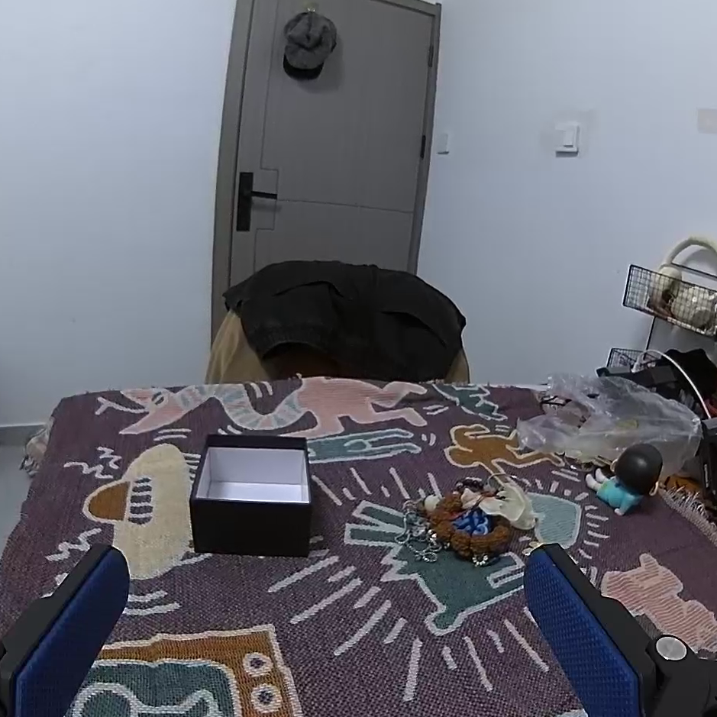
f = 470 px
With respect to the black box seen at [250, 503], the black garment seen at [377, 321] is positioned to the right in the frame.
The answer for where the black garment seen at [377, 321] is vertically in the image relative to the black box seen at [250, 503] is up.
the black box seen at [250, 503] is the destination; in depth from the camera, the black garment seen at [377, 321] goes closer
